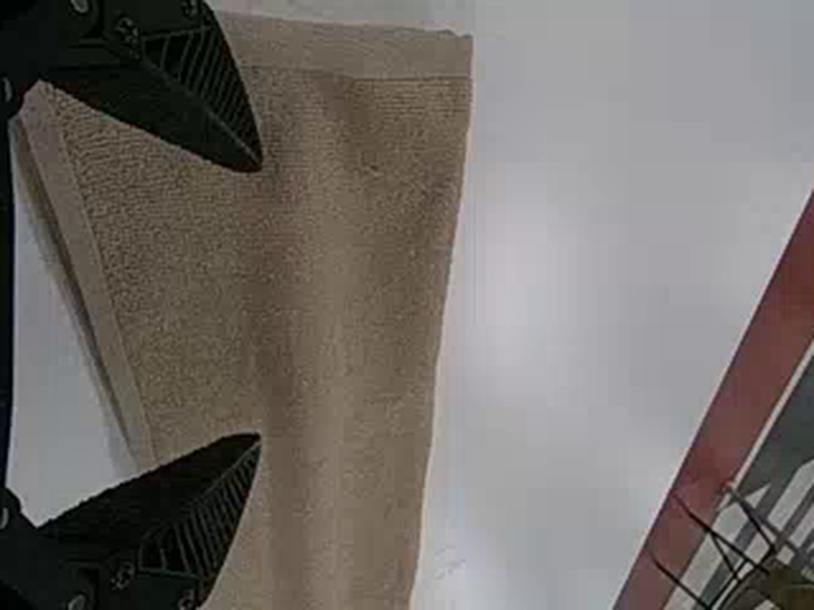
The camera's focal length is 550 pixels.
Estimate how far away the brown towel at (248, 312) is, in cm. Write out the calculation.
Actual size ≈ 15.9 cm
Endpoints: (75, 300), (438, 327)
Size in pixels = sqrt((438 - 75)^2 + (327 - 300)^2) = 364 px
Depth = focal length * actual size / size in pixels = 550 * 15.9 / 364 = 24.0 cm
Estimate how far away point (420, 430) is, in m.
0.33
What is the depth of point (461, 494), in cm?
41.6
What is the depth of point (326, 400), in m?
0.28
